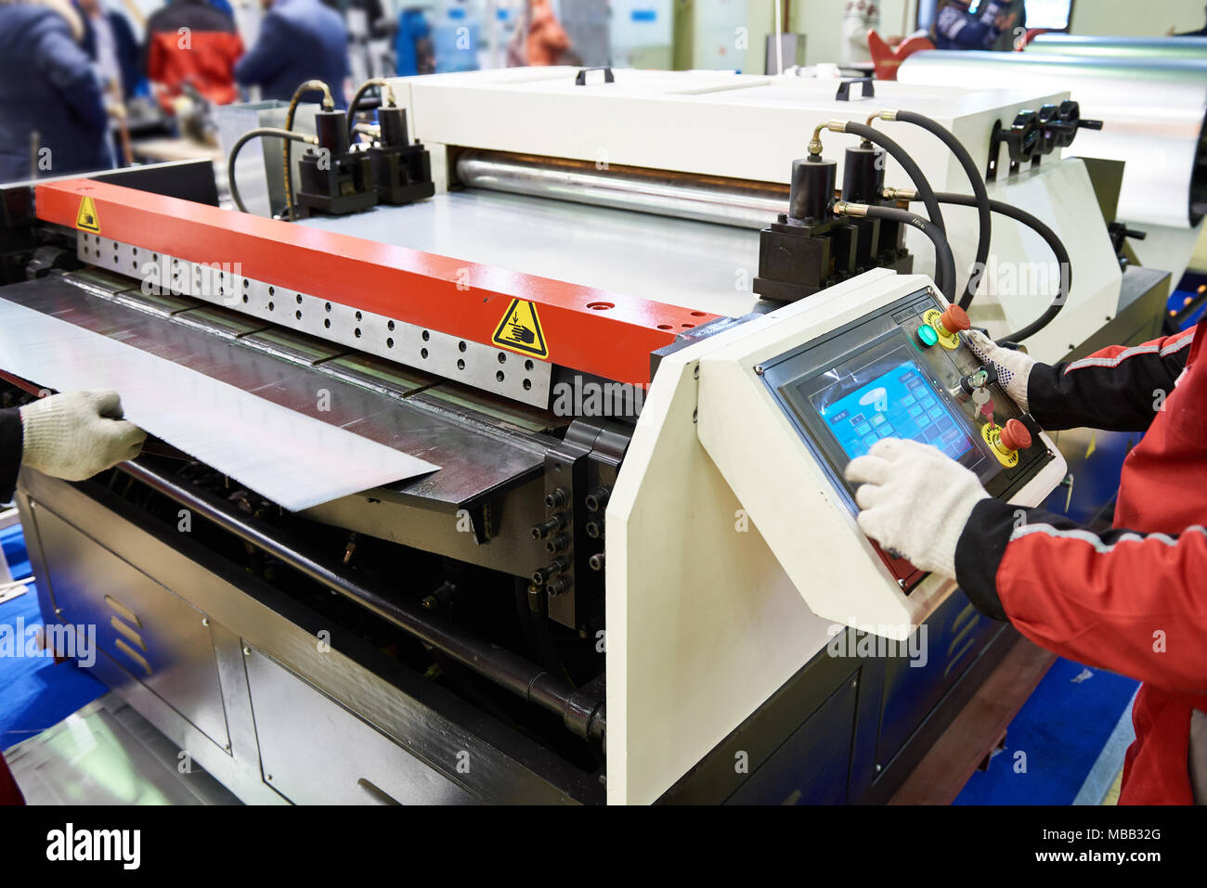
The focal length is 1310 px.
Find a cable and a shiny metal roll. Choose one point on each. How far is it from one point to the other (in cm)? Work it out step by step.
Cable: pixel (972, 181), depth ≈ 241.6 cm
Shiny metal roll: pixel (628, 187), depth ≈ 309.9 cm
Gap across the image ≈ 63.3 cm
Depth gap = 309.9 - 241.6 = 68.3 cm
Straight-line distance = √(gap across the image² + depth gap²) = √(63.3² + 68.3²) = 93.1 cm
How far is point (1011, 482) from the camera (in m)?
2.243
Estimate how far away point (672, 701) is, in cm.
216.6
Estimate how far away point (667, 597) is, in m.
2.088
